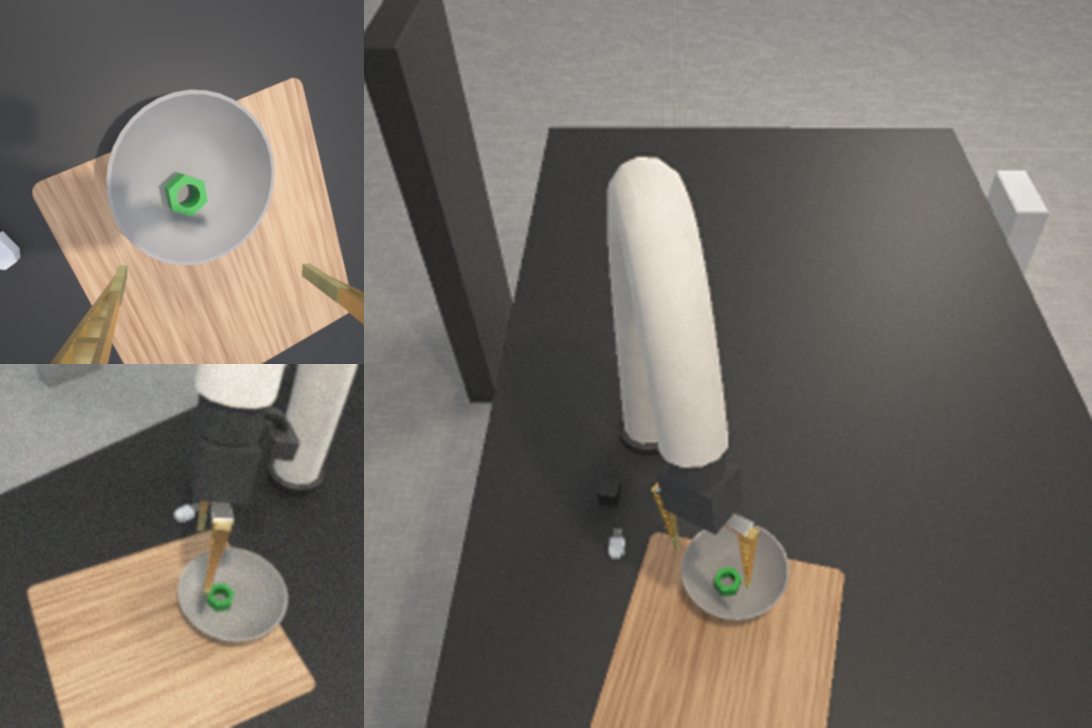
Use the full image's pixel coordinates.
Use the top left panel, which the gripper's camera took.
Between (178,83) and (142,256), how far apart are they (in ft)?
0.523

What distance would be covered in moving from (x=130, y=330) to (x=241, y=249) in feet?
0.451

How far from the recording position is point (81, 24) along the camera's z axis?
0.174 metres

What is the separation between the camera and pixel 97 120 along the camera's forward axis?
0.188 m

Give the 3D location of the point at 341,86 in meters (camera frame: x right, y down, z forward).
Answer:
(0.160, -0.097, 0.255)

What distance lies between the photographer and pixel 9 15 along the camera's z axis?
159 mm

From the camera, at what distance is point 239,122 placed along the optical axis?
0.659ft

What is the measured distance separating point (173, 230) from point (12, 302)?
15.3 cm

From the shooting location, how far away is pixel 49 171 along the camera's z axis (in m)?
0.183

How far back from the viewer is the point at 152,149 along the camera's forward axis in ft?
0.656

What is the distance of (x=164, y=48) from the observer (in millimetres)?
196

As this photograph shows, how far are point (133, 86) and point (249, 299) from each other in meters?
0.246

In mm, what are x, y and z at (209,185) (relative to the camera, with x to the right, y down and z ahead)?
(25, 3, 223)

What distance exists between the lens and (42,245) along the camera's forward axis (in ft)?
0.624
